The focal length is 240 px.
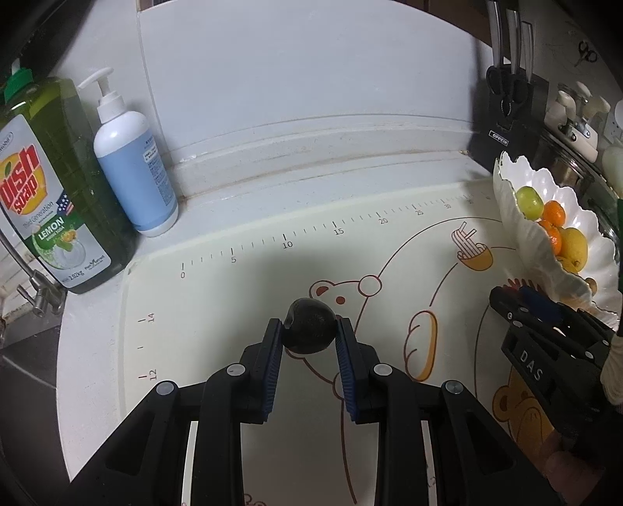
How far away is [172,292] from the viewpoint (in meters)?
0.18

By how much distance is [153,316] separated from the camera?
0.17 m

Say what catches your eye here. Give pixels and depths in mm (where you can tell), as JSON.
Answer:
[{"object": "green dish-soap bottle", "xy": [58, 187]}, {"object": "blue pump bottle", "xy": [132, 171], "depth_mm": 160}]

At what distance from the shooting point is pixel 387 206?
0.24 m

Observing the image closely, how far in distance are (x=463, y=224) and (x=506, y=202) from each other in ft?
0.20

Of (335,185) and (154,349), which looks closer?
(154,349)

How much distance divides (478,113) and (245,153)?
0.45m

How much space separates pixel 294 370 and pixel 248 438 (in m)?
0.06

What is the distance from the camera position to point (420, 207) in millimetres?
245

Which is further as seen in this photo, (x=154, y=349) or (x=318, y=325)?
(x=154, y=349)

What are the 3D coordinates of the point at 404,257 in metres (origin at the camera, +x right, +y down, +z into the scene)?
(0.085, -0.006, 0.200)

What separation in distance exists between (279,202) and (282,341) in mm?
173

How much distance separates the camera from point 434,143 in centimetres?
33.5

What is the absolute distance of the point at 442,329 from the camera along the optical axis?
15.6 centimetres

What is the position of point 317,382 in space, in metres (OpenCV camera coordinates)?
(0.006, 0.075, 0.139)

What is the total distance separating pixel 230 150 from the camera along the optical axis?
24.9cm

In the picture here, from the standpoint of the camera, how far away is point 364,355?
0.09m

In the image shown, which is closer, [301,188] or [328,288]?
[328,288]
